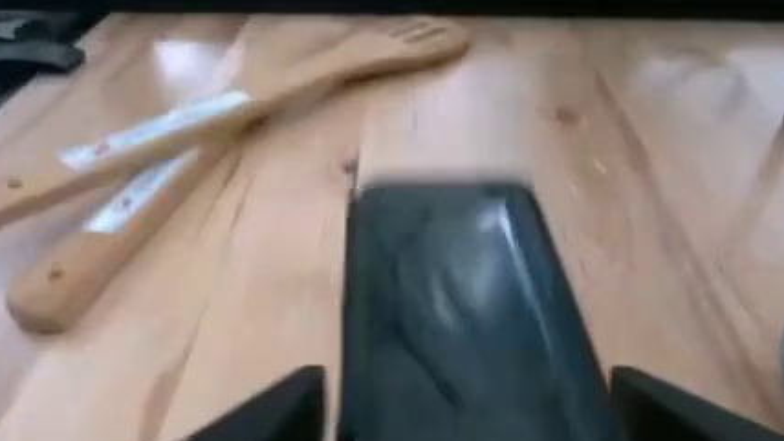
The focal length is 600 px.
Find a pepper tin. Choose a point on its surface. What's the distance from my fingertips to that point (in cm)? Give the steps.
Where the fingertips would meet: pixel (473, 402), depth ≈ 10.9 cm
Pepper tin: pixel (466, 365), depth ≈ 7.8 cm
Ahead = object depth - fingertip depth = 7.8 - 10.9 = -3.1 cm
Right of the fingertips ≈ -0.4 cm
Down from the fingertips ≈ -1.0 cm
Distance = √(ahead² + right² + down²) = √((-3.1)² + (-0.4)² + (-1.0)²) = 3.3 cm
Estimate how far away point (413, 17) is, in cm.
40.2
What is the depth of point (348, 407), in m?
0.076
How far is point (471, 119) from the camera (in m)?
0.294
